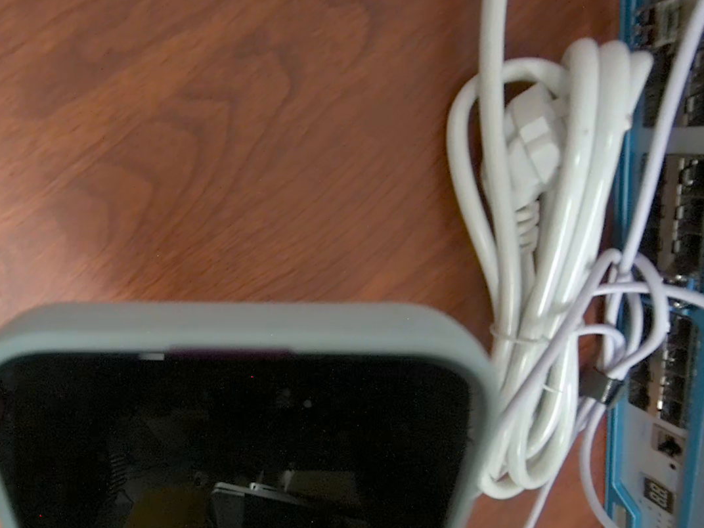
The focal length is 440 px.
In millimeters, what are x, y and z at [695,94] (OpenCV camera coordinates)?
(118, -55, 204)

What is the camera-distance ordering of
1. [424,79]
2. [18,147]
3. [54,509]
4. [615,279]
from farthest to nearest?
[615,279] > [424,79] > [18,147] > [54,509]

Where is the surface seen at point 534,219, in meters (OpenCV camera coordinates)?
(0.066, -0.014, 0.194)

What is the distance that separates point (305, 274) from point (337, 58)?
72mm

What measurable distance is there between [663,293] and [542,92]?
0.328ft

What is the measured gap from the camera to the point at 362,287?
19.1 cm

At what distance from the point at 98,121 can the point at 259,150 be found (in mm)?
54

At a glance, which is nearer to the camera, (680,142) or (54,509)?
(54,509)

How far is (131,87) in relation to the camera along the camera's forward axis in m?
0.13

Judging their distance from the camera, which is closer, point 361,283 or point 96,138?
point 96,138

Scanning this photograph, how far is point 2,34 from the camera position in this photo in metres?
0.11

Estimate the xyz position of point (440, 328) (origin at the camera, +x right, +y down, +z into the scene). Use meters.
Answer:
(0.011, 0.009, 0.065)

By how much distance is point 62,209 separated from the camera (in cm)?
12.9

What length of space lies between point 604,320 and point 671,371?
1.33 inches

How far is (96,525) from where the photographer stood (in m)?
0.07

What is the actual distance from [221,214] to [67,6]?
2.89 inches

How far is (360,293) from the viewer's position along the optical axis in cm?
19.1

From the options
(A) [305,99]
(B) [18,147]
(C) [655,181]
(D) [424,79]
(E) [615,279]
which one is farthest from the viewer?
(E) [615,279]

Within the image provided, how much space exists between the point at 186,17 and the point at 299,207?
0.07 m

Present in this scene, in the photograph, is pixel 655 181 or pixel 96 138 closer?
pixel 96 138

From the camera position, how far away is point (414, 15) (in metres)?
0.17

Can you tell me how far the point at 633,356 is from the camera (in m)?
0.25

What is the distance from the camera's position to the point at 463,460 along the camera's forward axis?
0.07 metres
